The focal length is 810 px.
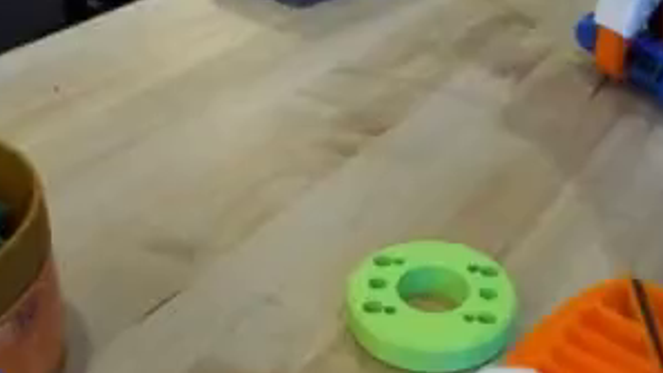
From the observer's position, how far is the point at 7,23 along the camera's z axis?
9.662 feet

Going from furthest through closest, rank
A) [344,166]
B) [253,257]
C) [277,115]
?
[277,115] > [344,166] > [253,257]

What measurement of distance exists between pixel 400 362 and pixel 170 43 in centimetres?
42.6

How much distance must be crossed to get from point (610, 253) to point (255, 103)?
291mm

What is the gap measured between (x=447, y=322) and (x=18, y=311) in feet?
0.61

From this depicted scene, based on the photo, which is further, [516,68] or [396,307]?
[516,68]

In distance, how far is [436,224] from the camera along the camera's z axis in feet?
1.62

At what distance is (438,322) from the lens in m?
0.39

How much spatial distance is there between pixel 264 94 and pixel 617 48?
274 mm

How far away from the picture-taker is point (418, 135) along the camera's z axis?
59.0cm

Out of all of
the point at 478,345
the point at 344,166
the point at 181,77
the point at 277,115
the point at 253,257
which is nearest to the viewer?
the point at 478,345

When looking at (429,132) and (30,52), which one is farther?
(30,52)

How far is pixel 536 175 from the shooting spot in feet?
1.79

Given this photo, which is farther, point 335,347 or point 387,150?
point 387,150

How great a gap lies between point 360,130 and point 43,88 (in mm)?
241

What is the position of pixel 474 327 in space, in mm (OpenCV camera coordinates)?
(70, 68, 388)

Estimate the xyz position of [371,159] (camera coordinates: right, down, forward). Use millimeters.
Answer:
(28, -18, 563)

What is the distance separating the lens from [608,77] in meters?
0.67

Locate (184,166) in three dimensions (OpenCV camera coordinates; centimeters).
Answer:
(-9.5, -1.2, 55.6)

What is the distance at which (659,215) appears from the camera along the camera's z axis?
50.2cm

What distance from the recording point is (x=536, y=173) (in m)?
0.55

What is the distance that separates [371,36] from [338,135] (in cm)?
17.7

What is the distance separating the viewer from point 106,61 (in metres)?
0.69
